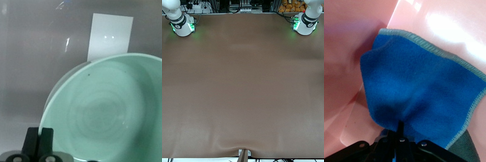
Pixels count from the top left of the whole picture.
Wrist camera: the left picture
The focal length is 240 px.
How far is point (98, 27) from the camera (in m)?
0.214
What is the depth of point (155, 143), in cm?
19.5
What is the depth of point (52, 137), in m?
0.149
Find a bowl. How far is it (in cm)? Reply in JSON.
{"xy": [127, 113], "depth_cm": 21.6}
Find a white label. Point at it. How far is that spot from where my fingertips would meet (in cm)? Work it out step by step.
Where the fingertips would meet: at (40, 150), depth ≈ 16.4 cm
White label: at (111, 36), depth ≈ 21.6 cm
Forward = object depth - fingertip depth = 21.6 - 16.4 = 5.2 cm
Right of the fingertips ≈ 6.1 cm
Down from the fingertips ≈ -8.4 cm
Distance = sqrt(forward^2 + right^2 + down^2) = sqrt(5.2^2 + 6.1^2 + (-8.4)^2) = 11.6 cm
